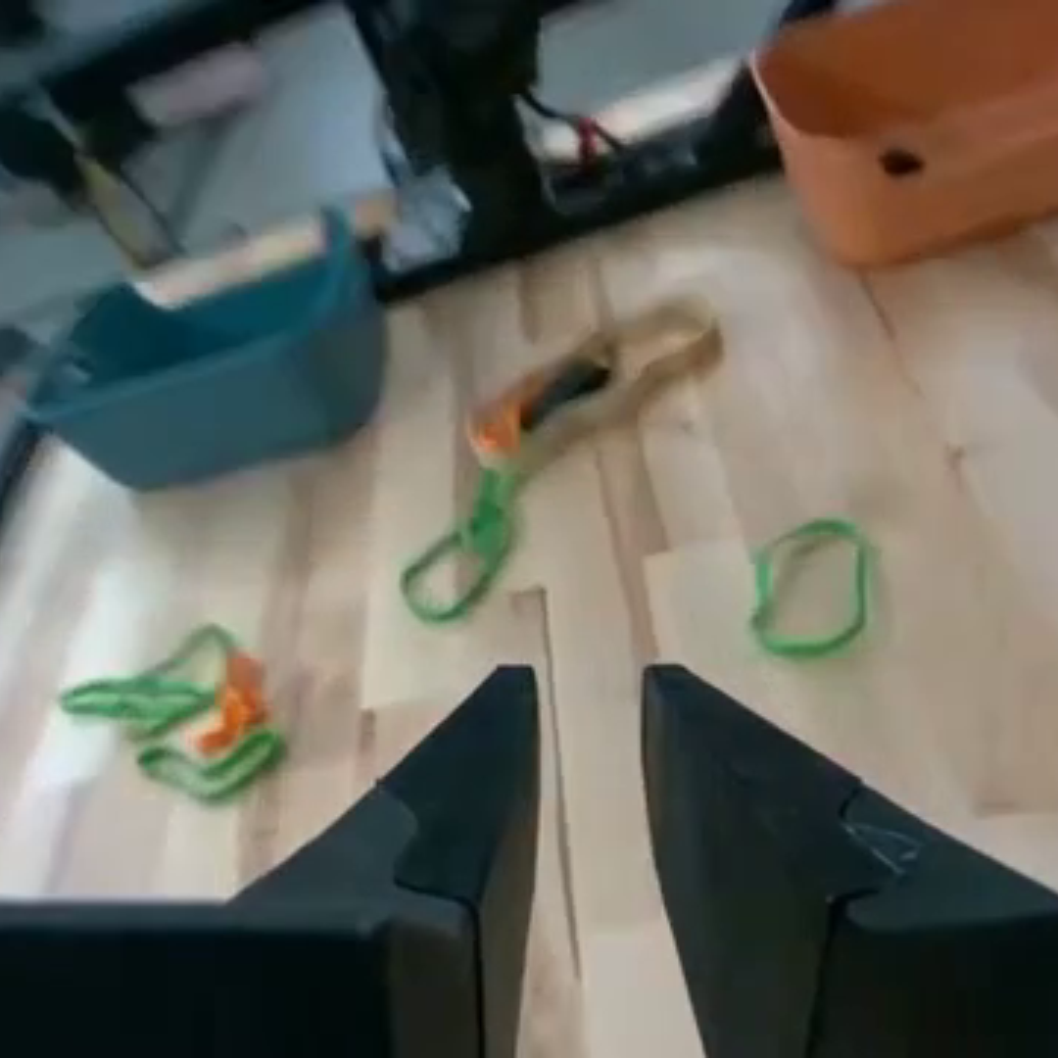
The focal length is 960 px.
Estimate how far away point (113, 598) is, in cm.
52.6
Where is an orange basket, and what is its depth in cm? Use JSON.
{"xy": [977, 116], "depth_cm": 53.7}
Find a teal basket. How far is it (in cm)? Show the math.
Position in the image: (224, 383)
Endpoints: (49, 428), (381, 310)
Size in pixels = √((381 − 49)² + (428 − 310)²) = 352 px
Actual size ≈ 19.9 cm
Distance = focal length × actual size / size in pixels = 960 × 19.9 / 352 = 54.3 cm
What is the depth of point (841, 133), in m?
0.55
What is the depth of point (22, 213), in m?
3.97
